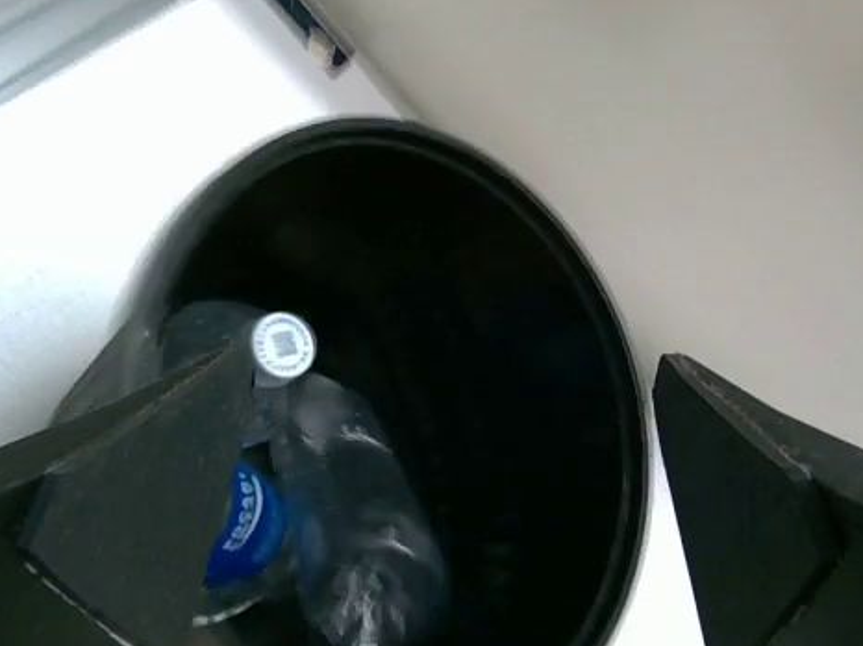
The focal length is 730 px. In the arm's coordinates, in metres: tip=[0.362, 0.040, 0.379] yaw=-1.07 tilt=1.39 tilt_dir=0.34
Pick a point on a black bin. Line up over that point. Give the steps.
Black bin: at (508, 391)
Spot straight below the gripper: (17, 527)
Offset right in the picture ≈ 0.176 m
Offset up in the picture ≈ 0.069 m
Picture right, in the arm's axes = (cos(yaw), sin(yaw)) = (cos(-1.07), sin(-1.07)) = (0.480, -0.877)
Picture up, in the arm's axes = (-sin(yaw), cos(yaw)) = (0.877, 0.480)
Move = offset right × picture right + offset up × picture up = 0.176 × (0.480, -0.877) + 0.069 × (0.877, 0.480) = (0.145, -0.121) m
Target = tip + move = (0.362, 0.040) + (0.145, -0.121) = (0.507, -0.081) m
Length of the move = √(0.145² + (-0.121)²) = 0.189 m
Lined up already (within 0.02 m)? 0.189 ≥ 0.02, so no
